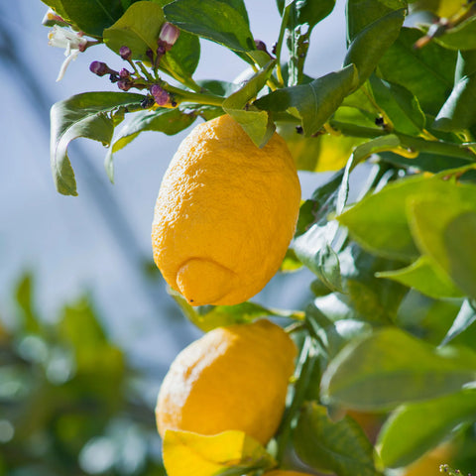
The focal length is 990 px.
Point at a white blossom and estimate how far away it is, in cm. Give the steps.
Pixel: (66, 43)
Endpoints: (61, 78), (64, 28)
Size in pixels = √((64 - 61)² + (78 - 28)²) = 50 px
Physical size ≈ 2.2 cm
Depth = focal length · physical size / size in pixels = 990 · 2.2 / 50 = 43.6 cm
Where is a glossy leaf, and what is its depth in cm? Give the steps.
Pixel: (228, 313)
Endpoints: (181, 310), (302, 316)
Size in pixels = √((302 - 181)² + (316 - 310)²) = 121 px
Physical size ≈ 6.8 cm
Depth = focal length · physical size / size in pixels = 990 · 6.8 / 121 = 55.6 cm
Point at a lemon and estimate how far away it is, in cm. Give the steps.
Pixel: (225, 214)
Endpoints: (203, 303), (243, 131)
Size in pixels = √((243 - 203)² + (303 - 131)²) = 177 px
Physical size ≈ 7.7 cm
Depth = focal length · physical size / size in pixels = 990 · 7.7 / 177 = 43.1 cm
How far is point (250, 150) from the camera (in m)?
0.431
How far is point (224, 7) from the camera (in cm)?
43.6
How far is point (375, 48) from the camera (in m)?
0.414
